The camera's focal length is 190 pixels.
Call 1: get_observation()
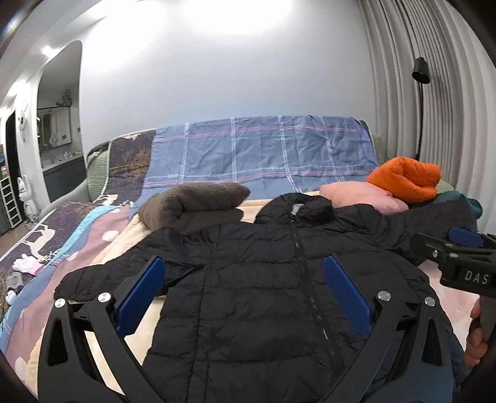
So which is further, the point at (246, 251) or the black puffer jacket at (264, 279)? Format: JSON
{"answer": "point at (246, 251)"}
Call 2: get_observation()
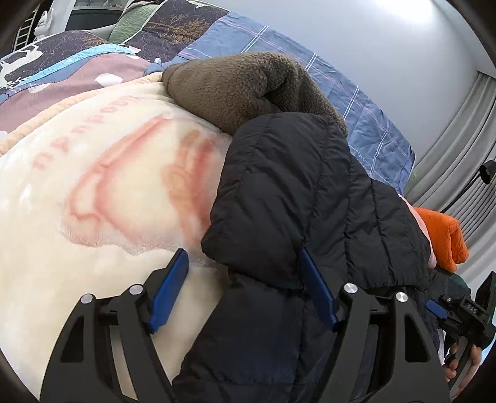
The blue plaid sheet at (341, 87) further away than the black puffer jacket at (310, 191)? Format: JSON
{"answer": true}
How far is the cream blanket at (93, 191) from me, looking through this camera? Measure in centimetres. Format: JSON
{"answer_cm": 11.8}
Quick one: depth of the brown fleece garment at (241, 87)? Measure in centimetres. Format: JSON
{"answer_cm": 20.1}
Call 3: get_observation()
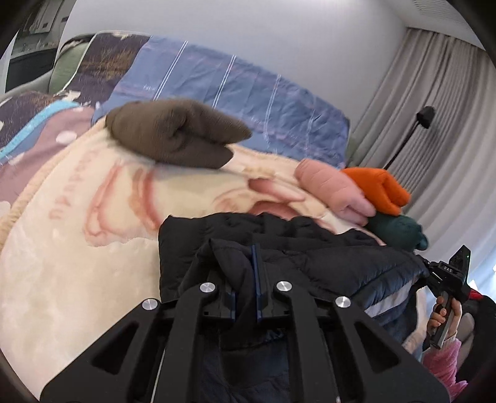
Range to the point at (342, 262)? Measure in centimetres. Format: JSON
{"answer_cm": 18.2}
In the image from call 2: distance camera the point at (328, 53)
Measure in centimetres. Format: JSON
{"answer_cm": 78.9}
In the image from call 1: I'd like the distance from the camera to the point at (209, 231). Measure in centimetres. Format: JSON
{"answer_cm": 45.7}
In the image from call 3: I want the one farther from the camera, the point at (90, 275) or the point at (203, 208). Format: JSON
{"answer": "point at (203, 208)"}
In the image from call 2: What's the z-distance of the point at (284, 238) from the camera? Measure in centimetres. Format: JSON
{"answer_cm": 11.6}
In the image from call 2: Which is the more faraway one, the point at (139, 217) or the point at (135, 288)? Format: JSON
{"answer": "point at (139, 217)"}
